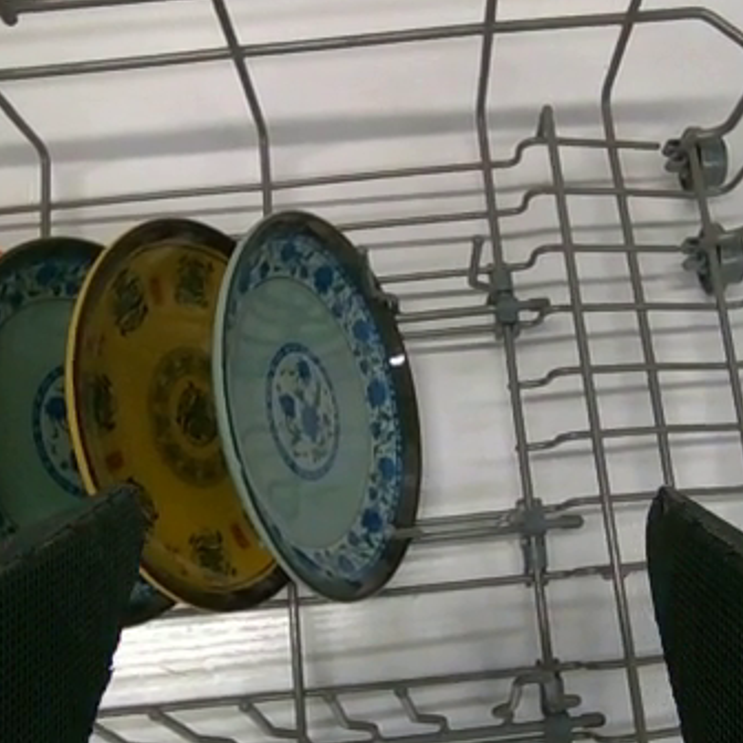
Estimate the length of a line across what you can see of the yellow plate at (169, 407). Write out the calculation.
Actual size ≈ 13.4 cm
Edge pixels: (134, 228), (193, 604)
Size in the image = √((193 - 134)² + (604 - 228)²) = 381 px
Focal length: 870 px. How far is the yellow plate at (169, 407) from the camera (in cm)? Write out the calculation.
Depth = focal length × actual size / size in the image = 870 × 13.4 / 381 = 30.6 cm
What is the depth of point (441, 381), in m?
0.43
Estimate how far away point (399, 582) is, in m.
0.41
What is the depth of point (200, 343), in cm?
34.9
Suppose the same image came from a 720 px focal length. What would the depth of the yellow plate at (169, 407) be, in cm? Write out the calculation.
Depth = focal length × actual size / size in the image = 720 × 13.4 / 381 = 25.3 cm
